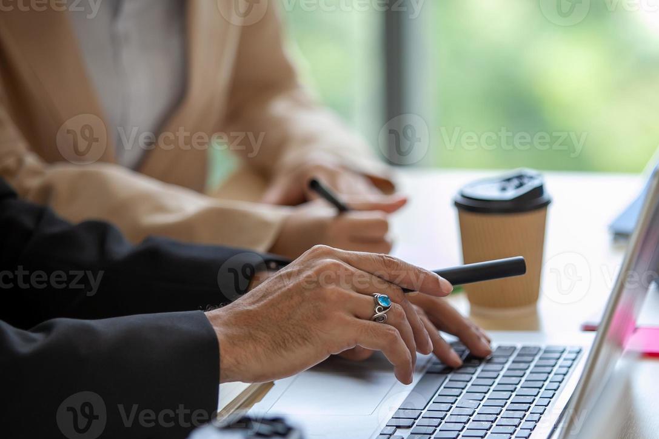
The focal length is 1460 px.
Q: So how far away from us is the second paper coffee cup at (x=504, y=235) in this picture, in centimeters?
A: 145 centimeters.
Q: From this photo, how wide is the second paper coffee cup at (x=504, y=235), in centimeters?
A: 8 centimeters.
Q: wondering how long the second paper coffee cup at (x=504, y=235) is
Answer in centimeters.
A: 14 centimeters.
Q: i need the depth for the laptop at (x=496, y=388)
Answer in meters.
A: 1.24 meters.
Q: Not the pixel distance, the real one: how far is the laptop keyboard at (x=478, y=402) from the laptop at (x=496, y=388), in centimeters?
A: 4 centimeters.
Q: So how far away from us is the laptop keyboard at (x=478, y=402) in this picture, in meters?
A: 1.21 meters.
